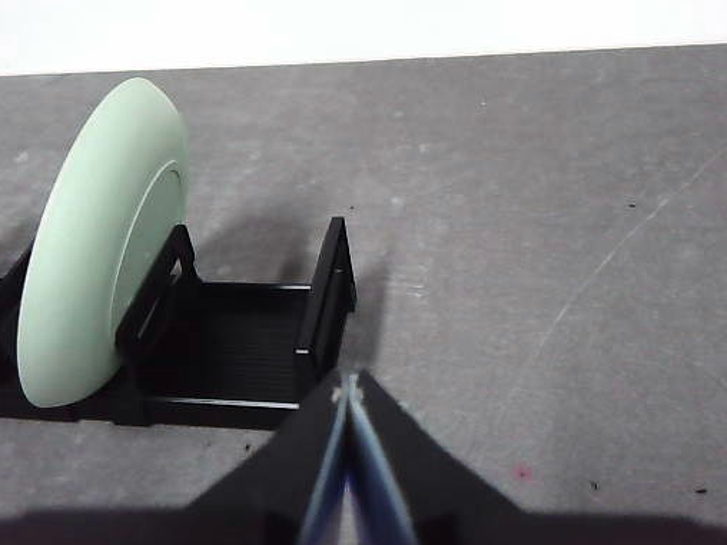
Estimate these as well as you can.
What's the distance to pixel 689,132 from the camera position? 585 mm
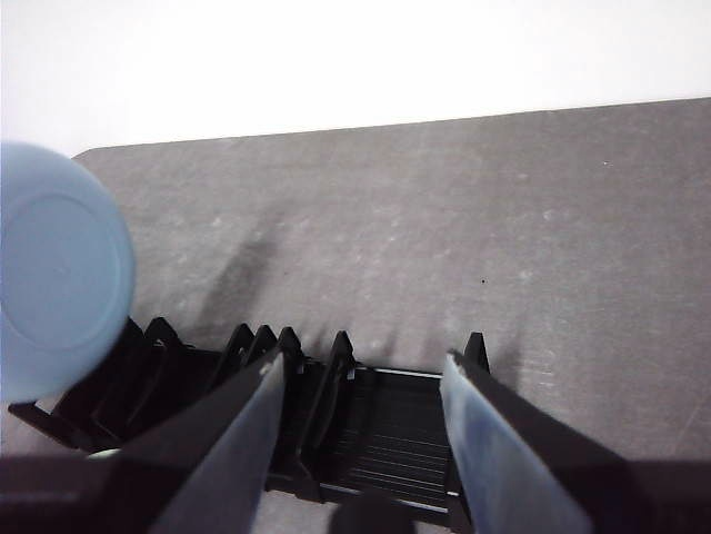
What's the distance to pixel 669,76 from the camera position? 591 mm
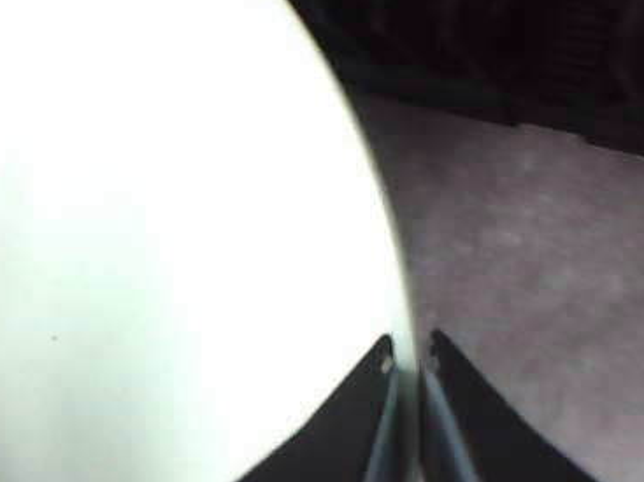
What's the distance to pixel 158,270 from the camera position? 167 mm
